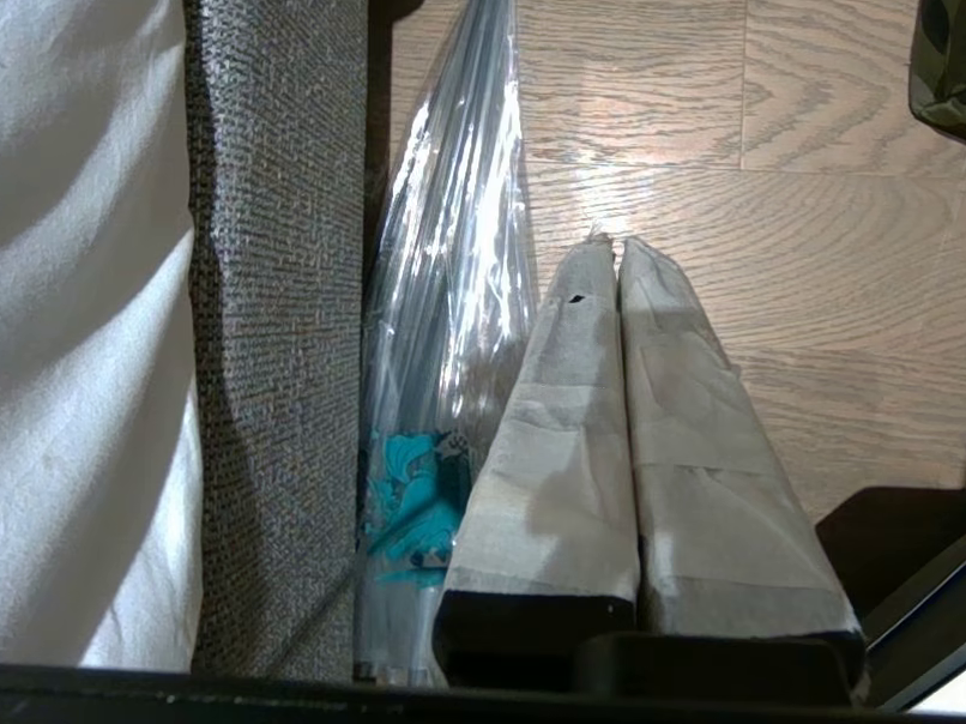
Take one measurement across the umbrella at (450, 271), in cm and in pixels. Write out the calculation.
Physical size ≈ 11.1 cm
Edges: (374, 268), (531, 276)
Apparent size = √((531 − 374)² + (276 − 268)²) = 157 px
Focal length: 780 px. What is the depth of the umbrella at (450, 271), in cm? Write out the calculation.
Depth = focal length × physical size ÷ apparent size = 780 × 11.1 ÷ 157 = 55.1 cm
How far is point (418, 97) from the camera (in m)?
0.590
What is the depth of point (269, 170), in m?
0.314
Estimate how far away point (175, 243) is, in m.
0.255
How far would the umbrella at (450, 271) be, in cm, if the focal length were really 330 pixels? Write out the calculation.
Depth = focal length × physical size ÷ apparent size = 330 × 11.1 ÷ 157 = 23.3 cm
